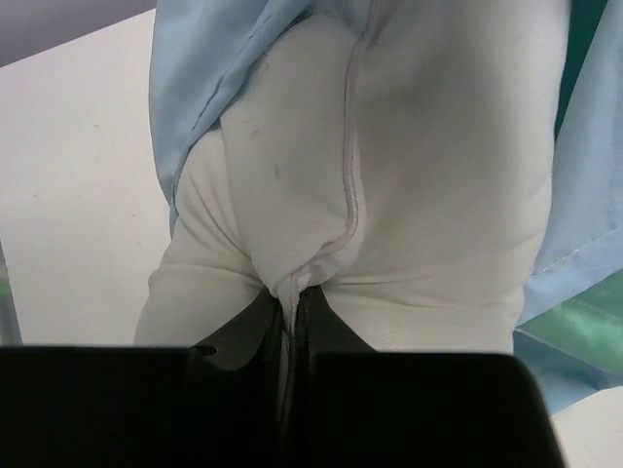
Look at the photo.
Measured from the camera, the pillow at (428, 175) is 5.3 inches away.
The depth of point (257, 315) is 3.9 inches.
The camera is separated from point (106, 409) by 1.2 inches.
